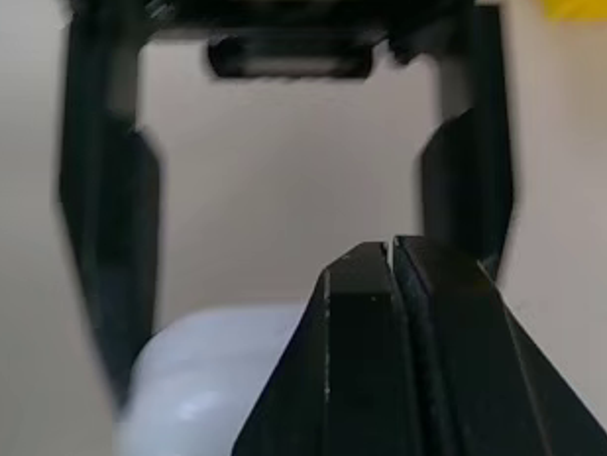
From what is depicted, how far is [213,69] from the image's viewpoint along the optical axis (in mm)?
163

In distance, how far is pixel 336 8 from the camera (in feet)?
0.45

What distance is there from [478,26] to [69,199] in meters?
0.08

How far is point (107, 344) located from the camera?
12.7 centimetres

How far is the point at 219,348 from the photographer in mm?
111

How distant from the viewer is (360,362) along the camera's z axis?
0.07 meters

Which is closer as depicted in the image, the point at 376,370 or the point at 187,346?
the point at 376,370

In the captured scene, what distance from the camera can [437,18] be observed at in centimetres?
14.3

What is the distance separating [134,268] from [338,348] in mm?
67

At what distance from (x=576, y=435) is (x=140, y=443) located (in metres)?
0.06

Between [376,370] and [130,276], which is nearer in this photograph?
[376,370]

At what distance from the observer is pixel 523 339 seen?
72mm

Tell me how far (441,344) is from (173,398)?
0.05 m

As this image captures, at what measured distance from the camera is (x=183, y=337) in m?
0.12

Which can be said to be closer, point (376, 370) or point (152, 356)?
point (376, 370)

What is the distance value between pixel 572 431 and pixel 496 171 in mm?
76

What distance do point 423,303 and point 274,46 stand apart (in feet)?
0.31

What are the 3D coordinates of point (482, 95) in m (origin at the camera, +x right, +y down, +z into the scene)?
(0.032, -0.024, 0.136)

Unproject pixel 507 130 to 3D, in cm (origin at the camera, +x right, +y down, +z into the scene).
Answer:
(3.7, -1.7, 13.7)

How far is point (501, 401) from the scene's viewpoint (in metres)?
0.06

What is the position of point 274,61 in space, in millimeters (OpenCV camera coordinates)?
(-6, -34, 159)
